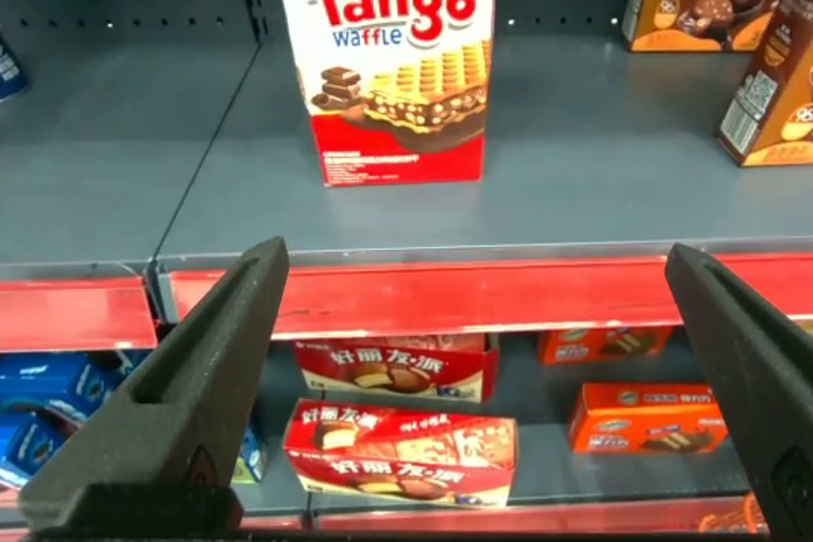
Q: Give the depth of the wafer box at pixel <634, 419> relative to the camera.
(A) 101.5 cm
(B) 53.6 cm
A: (B)
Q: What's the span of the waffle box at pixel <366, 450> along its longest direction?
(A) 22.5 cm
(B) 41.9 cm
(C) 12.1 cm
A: (A)
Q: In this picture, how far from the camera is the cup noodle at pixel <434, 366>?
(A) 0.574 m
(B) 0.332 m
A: (A)
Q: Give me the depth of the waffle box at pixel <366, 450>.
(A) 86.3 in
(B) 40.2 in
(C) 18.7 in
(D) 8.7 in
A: (C)
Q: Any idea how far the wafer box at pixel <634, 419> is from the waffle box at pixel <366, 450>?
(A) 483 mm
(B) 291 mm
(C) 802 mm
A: (B)
